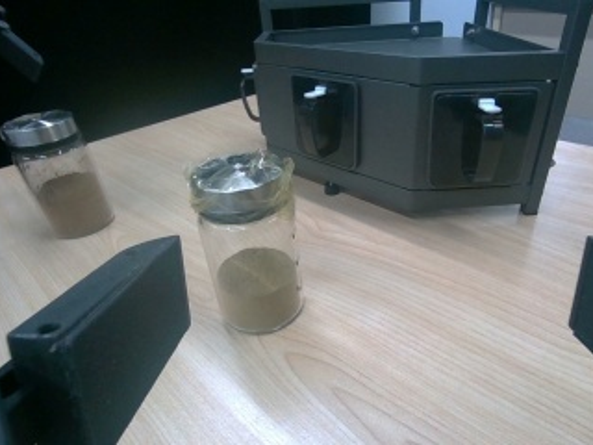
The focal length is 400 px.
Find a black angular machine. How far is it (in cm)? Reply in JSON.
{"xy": [414, 112], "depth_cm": 34.0}
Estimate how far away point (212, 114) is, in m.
0.796
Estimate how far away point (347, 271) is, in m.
0.347
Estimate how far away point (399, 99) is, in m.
0.346
